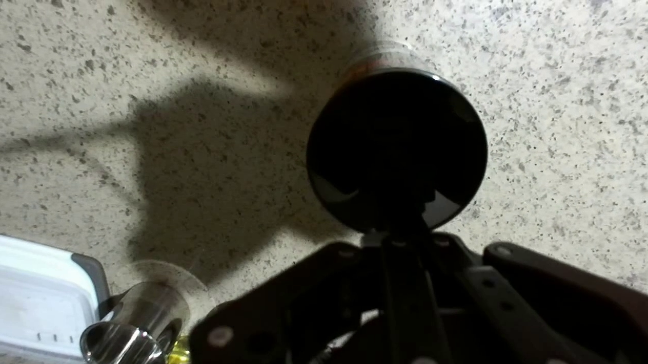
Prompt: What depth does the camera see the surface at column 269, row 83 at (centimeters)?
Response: 36.8 centimeters

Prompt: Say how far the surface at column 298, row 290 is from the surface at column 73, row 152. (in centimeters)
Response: 42.7 centimeters

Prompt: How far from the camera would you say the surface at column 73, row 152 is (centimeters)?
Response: 42.3 centimeters

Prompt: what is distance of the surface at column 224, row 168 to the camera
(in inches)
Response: 16.2 inches

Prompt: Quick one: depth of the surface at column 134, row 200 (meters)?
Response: 0.441 meters

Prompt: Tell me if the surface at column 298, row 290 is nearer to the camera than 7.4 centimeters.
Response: no

